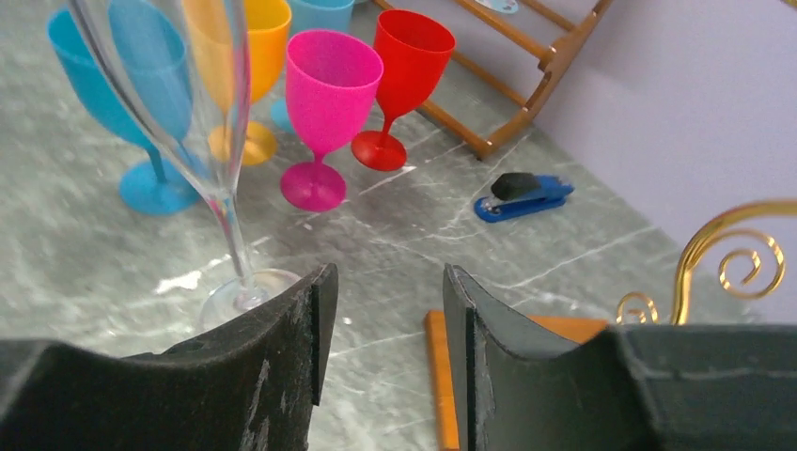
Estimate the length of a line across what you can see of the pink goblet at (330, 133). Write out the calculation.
Physical span: about 18.3 cm
Edges: (327, 209), (336, 31)
Span in the image = sqrt((336 - 327)^2 + (209 - 31)^2) = 178 px
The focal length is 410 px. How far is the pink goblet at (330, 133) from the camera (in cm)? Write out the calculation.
Distance = focal length * physical span / span in the image = 410 * 18.3 / 178 = 42.2 cm
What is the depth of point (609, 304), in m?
0.49
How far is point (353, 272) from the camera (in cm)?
41.7
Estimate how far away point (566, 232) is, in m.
0.55
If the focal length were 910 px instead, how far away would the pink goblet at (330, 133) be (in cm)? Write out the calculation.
Distance = focal length * physical span / span in the image = 910 * 18.3 / 178 = 93.6 cm
